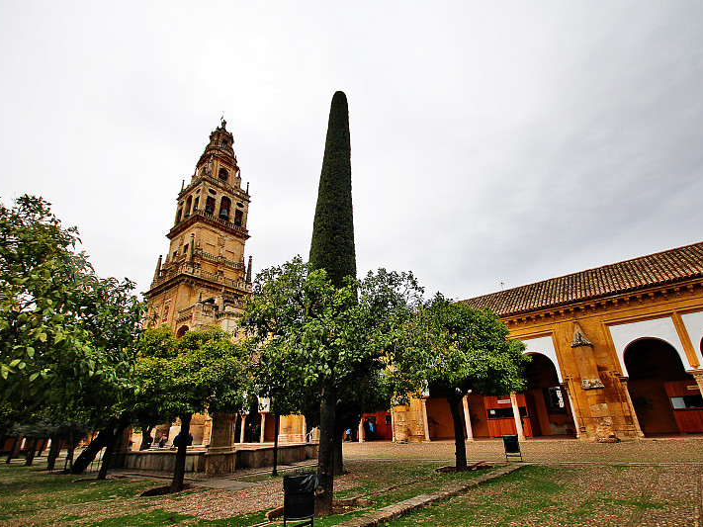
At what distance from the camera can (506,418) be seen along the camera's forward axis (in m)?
23.7

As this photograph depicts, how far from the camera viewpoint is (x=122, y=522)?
8346mm

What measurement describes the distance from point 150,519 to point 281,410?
5855mm

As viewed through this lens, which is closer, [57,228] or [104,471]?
[57,228]

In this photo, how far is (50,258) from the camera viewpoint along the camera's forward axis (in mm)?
6752

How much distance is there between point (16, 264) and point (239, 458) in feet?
45.7

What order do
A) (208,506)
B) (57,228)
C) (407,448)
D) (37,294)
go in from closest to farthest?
1. (37,294)
2. (57,228)
3. (208,506)
4. (407,448)

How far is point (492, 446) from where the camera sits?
19.3 metres

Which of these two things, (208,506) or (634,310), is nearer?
(208,506)

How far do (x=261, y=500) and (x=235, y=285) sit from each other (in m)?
30.8

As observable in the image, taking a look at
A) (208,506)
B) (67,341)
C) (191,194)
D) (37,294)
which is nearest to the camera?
(67,341)

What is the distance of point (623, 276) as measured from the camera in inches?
826

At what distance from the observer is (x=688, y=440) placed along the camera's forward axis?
15469 mm

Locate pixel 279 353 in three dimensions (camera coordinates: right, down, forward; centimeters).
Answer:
(-165, 208, 828)

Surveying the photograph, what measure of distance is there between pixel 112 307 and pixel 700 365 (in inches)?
943

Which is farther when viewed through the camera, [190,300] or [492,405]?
[190,300]

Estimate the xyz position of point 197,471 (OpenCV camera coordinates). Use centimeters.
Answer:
(-717, 971, 1698)

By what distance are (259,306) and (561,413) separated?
2278 centimetres

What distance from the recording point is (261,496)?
10.4 metres

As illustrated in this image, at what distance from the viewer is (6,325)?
206 inches

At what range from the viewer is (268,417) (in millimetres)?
31967

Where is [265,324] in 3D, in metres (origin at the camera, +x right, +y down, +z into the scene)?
(-2.35, 1.69, 9.91)

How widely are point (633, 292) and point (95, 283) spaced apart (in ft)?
76.7
